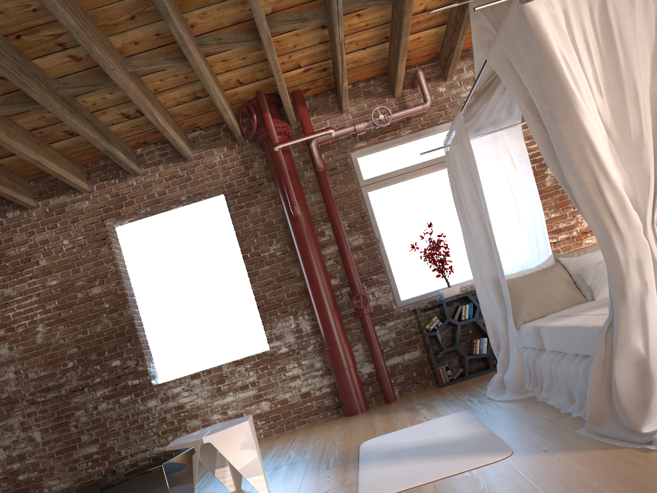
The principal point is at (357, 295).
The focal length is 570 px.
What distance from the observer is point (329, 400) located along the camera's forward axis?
19.6 feet

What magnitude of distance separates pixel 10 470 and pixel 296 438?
3147 mm

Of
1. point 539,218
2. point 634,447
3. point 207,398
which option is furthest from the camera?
point 207,398

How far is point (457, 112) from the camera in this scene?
614 centimetres

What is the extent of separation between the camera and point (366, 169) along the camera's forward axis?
6.20 m

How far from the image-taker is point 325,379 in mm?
5995

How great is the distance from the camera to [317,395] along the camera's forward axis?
5983 millimetres

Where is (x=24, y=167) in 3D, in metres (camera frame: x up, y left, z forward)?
(1.30, 3.39, 5.76)

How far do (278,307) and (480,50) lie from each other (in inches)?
129

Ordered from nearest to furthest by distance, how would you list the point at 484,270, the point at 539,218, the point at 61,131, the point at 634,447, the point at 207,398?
the point at 634,447
the point at 484,270
the point at 539,218
the point at 61,131
the point at 207,398

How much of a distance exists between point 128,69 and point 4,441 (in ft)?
13.4

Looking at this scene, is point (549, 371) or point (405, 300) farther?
point (405, 300)

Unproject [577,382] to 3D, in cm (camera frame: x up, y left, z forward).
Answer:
(-49, -126, 321)

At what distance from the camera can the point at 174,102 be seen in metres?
5.41

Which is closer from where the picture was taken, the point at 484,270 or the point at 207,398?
the point at 484,270

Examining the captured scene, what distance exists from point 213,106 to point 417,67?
87.5 inches

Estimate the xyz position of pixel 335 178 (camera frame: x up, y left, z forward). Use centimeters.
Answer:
(126, 23, 610)

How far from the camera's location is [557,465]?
99.4 inches

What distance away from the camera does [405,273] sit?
6145 millimetres

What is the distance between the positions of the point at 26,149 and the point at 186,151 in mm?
1464

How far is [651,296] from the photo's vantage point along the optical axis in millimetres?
2480

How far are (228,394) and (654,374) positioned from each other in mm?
4484

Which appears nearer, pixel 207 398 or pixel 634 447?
pixel 634 447
